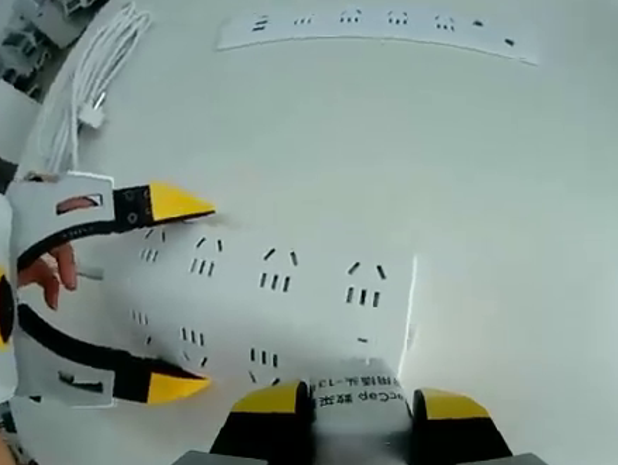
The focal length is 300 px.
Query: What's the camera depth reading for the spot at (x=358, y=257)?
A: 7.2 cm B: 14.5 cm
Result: B
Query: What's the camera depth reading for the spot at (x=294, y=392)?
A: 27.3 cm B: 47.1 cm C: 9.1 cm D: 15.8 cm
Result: C
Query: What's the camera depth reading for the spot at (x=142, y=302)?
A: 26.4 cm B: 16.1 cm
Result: B
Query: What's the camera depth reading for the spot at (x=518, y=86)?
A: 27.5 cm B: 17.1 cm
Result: B
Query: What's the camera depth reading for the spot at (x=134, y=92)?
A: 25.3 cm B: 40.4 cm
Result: A
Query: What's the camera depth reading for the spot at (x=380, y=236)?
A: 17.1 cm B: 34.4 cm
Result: A
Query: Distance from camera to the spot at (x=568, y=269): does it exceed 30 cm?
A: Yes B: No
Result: B
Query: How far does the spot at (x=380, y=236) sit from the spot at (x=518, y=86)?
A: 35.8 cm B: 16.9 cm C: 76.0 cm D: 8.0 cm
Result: B
